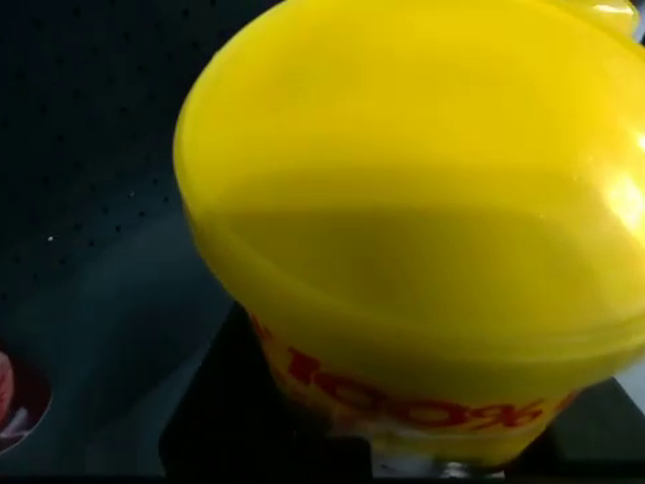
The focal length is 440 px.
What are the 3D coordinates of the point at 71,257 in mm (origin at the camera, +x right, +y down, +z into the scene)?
(-217, 14, 399)

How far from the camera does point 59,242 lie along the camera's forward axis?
388mm

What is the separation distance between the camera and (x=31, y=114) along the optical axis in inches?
12.99

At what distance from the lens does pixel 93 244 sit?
409 millimetres

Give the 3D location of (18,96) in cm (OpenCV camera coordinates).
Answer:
(-20.8, -10.0, 31.9)

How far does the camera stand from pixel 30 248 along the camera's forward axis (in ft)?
1.233

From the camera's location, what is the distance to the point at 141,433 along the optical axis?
0.987ft

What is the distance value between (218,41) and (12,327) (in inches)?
11.37

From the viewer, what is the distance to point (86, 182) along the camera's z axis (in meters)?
0.381

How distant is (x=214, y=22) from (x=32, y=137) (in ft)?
0.550

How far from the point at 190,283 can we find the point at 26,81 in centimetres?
18.4

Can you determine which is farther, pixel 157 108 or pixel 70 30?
pixel 157 108

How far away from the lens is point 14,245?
1.203 ft

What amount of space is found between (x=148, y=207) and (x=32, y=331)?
13.8cm

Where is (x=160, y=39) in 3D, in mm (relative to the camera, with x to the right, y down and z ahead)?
(-127, -160, 360)

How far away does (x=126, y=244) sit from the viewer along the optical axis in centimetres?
42.0

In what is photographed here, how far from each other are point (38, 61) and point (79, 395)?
9.22 inches

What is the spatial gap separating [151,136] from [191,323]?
0.169 meters

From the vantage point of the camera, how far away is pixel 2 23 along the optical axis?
29.4 cm

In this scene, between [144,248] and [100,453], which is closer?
[100,453]

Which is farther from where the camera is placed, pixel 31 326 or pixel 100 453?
pixel 31 326
